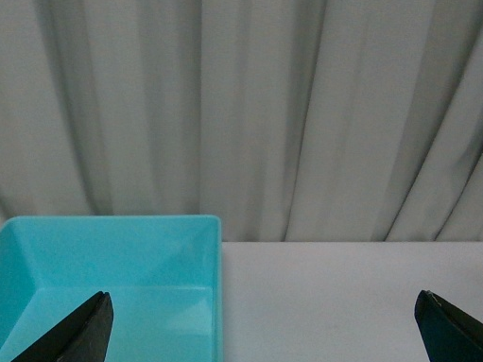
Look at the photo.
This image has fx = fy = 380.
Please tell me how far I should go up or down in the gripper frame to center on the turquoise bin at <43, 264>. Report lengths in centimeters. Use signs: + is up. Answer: -20.9
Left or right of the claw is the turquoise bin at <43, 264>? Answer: left
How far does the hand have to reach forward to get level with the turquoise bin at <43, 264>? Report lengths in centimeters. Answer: 28.7
